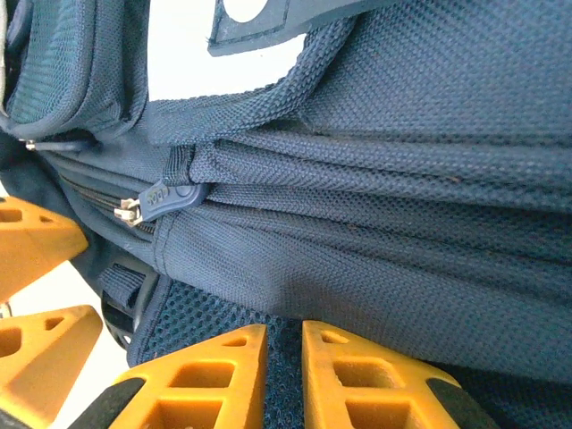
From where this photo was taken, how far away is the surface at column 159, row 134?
10 centimetres
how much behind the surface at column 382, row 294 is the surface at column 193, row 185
3 centimetres
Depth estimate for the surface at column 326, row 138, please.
7 centimetres
